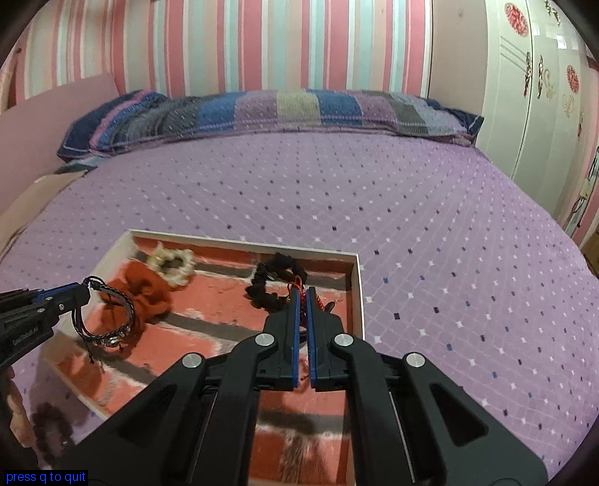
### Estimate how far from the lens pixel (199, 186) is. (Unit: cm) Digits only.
45.0

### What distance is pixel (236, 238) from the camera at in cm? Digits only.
32.3

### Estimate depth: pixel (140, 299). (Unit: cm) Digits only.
19.0

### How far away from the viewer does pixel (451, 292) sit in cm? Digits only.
24.2

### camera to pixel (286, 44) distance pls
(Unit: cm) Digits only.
104.4

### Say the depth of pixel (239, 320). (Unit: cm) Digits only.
22.2

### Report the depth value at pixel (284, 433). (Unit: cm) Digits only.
13.7

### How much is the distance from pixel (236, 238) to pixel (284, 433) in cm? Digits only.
25.6

